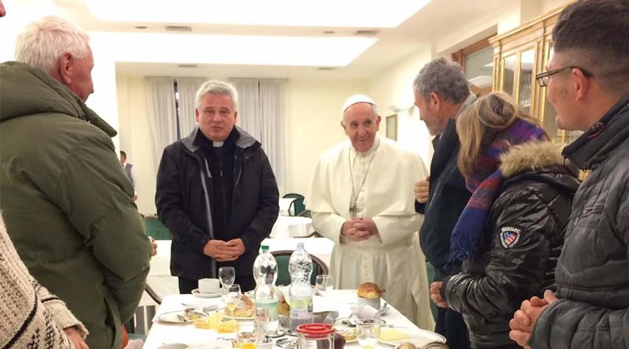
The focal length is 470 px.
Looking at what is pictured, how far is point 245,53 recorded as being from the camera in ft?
22.4

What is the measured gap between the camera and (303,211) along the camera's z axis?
724 centimetres

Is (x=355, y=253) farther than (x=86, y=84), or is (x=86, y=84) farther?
(x=355, y=253)

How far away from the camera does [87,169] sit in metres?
1.39

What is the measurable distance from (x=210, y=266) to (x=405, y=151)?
1.39 m

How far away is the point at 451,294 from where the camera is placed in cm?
163

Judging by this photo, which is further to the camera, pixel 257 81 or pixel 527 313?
pixel 257 81

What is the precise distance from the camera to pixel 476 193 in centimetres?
155

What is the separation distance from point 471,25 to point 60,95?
4647mm

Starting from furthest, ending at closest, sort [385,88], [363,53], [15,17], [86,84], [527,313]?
[385,88] → [363,53] → [15,17] → [86,84] → [527,313]

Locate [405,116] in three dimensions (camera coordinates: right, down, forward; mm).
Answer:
(1382, -891, 7180)

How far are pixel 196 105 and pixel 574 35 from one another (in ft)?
6.80

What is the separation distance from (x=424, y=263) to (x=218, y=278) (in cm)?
123

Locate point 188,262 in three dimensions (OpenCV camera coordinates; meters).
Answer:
(-0.68, 0.48, 2.54)

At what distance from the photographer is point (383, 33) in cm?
554

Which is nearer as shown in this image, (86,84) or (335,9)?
(86,84)

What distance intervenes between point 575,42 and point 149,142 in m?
8.24

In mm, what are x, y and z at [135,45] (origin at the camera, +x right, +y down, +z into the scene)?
(-2412, -1745, 6328)

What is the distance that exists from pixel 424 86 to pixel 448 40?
12.0 ft

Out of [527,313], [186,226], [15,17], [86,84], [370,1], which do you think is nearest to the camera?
[527,313]

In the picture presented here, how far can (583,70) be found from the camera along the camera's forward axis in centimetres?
109

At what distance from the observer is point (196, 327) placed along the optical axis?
1.93 m

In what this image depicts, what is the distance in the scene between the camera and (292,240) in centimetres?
451
